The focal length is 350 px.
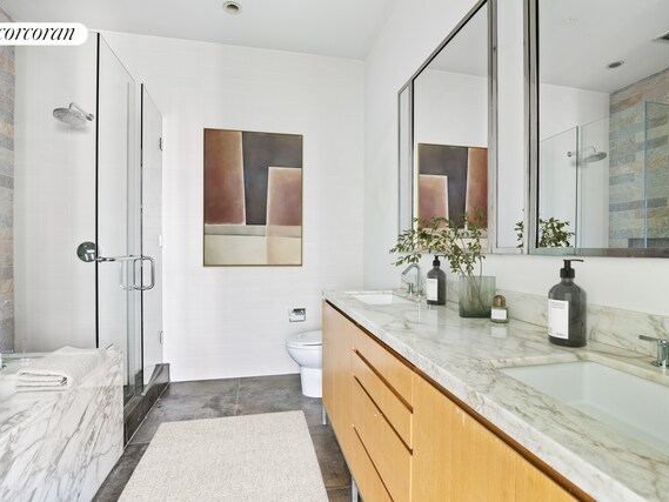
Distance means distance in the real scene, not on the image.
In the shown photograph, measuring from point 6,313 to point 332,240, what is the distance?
219cm

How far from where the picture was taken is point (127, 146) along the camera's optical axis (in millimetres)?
2238

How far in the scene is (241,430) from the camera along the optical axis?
2.11 m

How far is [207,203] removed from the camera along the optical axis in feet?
9.43

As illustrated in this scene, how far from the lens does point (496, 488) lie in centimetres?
59

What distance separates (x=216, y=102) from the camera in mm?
2915

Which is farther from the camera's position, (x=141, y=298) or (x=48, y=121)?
(x=141, y=298)

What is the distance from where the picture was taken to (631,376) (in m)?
0.76

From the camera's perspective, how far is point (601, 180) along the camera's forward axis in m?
0.95

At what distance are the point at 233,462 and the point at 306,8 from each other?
290cm

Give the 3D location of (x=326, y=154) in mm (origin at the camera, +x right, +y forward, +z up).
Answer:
(-71, 3112, 855)

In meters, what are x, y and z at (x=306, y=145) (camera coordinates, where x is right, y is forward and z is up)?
(-0.24, 3.07, 0.92)

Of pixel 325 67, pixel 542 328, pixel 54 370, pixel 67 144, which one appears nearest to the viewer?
pixel 542 328

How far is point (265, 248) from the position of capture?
2986 millimetres

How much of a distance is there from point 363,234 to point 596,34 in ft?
7.52

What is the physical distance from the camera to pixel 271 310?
9.94 feet

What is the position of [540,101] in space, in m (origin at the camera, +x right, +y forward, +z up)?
(0.69, 1.17, 0.50)

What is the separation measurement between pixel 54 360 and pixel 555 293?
6.49ft

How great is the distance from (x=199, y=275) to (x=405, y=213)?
1.75 meters

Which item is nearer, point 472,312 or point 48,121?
point 472,312

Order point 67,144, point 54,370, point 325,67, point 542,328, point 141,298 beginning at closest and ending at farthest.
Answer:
point 542,328
point 54,370
point 67,144
point 141,298
point 325,67

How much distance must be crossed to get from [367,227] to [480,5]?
1.85 metres

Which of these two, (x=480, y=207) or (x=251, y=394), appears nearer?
(x=480, y=207)
